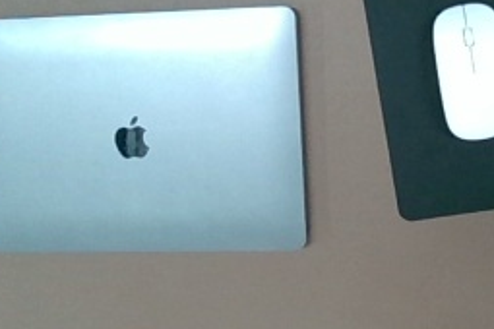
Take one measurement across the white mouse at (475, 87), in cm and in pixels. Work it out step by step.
Real size ≈ 11.1 cm
Edge pixels: (464, 4), (483, 138)
Size in the image = sqrt((483 - 464)^2 + (138 - 4)^2) = 135 px
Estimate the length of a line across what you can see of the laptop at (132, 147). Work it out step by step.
Real size ≈ 21.0 cm
Edge pixels: (126, 15), (138, 251)
Size in the image = sqrt((138 - 126)^2 + (251 - 15)^2) = 236 px
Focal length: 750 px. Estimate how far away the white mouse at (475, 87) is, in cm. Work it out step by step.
Distance from the camera = focal length * real size / size in the image = 750 * 11.1 / 135 = 61.7 cm
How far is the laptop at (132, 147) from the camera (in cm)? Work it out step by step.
Distance from the camera = focal length * real size / size in the image = 750 * 21.0 / 236 = 66.7 cm
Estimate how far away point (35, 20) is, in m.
0.658
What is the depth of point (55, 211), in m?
0.677
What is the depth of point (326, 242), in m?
0.664
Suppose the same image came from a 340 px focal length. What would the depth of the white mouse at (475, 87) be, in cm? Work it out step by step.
Distance from the camera = focal length * real size / size in the image = 340 * 11.1 / 135 = 28.0 cm
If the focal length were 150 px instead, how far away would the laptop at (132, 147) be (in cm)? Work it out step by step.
Distance from the camera = focal length * real size / size in the image = 150 * 21.0 / 236 = 13.3 cm
